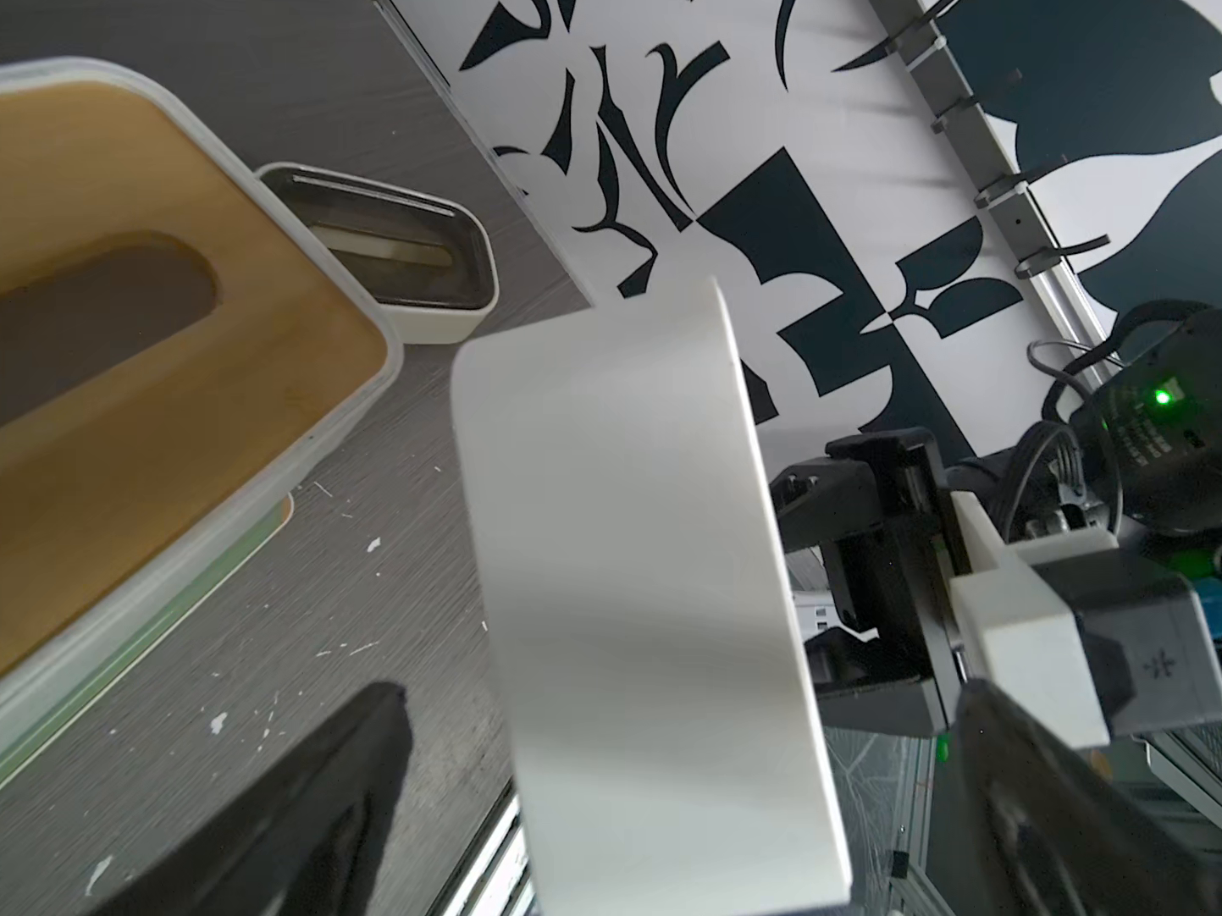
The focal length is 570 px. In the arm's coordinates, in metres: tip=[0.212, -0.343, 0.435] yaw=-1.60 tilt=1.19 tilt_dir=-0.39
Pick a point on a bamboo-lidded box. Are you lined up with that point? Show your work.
Bamboo-lidded box: at (102, 434)
Spot straight below the gripper: (612, 724)
Offset right in the picture ~ -0.095 m
Offset up in the picture ~ 0.061 m
Picture right, in the arm's axes = (cos(yaw), sin(yaw)) = (cos(-1.60), sin(-1.60)) = (-0.029, -1.000)
Picture up, in the arm's axes = (-sin(yaw), cos(yaw)) = (1.000, -0.029)
Move = offset right * picture right + offset up * picture up = -0.095 * (-0.029, -1.000) + 0.061 * (1.000, -0.029) = (0.064, 0.093) m
New position = tip + move = (0.212, -0.343) + (0.064, 0.093) = (0.276, -0.250) m
Length of the move = sqrt(0.064**2 + 0.093**2) = 0.113 m
Lined up (within 0.02 m)? 0.113 >= 0.02, so no
